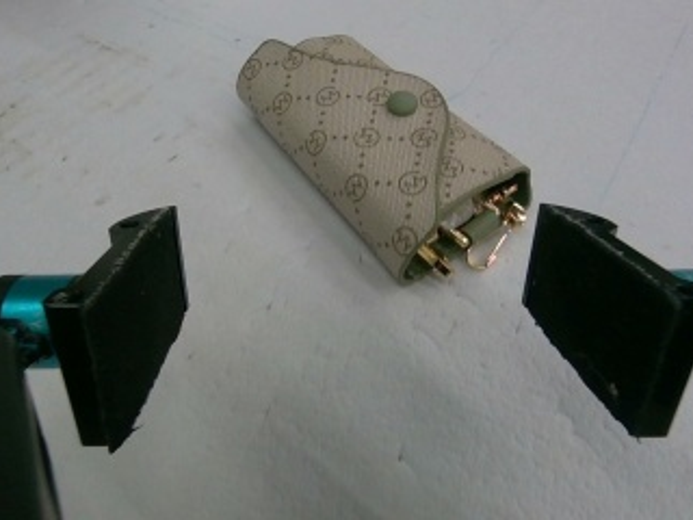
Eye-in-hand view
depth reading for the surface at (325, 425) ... 12.9 cm.
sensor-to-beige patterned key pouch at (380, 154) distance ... 15.0 cm.
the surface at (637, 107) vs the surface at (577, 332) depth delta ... 12.2 cm.
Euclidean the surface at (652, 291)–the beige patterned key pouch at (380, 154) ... 9.0 cm.
